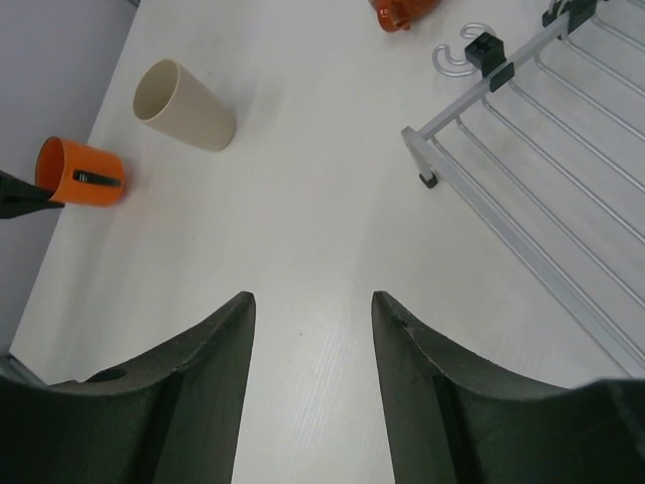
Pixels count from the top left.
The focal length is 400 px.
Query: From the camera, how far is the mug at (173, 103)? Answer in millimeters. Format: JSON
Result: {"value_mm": 418}
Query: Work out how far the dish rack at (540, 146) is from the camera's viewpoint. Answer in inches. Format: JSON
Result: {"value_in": 12.6}
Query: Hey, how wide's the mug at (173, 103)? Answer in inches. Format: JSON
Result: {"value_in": 2.7}
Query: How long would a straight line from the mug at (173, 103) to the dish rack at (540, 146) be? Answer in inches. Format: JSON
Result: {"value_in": 14.1}
